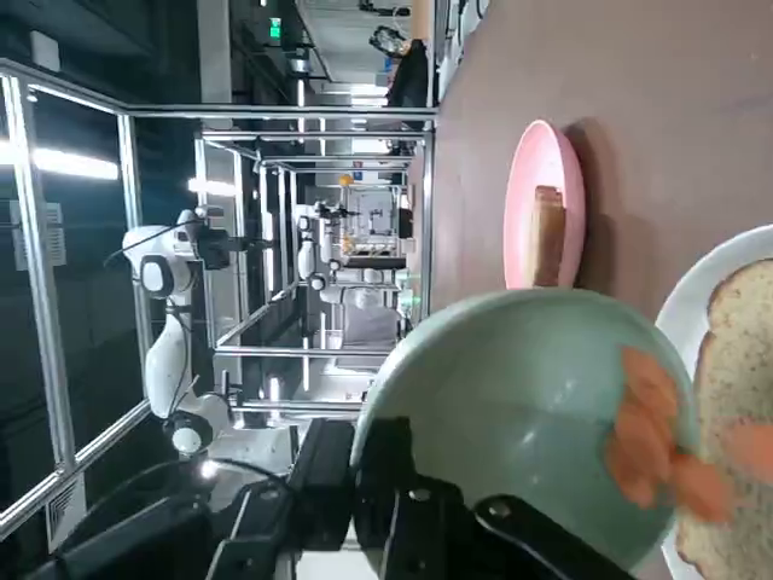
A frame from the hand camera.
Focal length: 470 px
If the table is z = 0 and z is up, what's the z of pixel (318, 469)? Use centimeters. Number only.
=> 17.8
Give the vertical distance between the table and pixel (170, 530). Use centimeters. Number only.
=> 20.5
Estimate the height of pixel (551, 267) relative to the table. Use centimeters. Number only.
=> 4.6
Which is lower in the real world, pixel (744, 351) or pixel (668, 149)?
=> pixel (668, 149)
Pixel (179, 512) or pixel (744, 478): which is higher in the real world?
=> pixel (179, 512)
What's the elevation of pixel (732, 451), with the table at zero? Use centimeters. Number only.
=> 2.2
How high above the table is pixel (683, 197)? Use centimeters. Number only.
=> 0.0
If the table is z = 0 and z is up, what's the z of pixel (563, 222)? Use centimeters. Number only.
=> 3.7
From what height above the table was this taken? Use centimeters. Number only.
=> 16.0
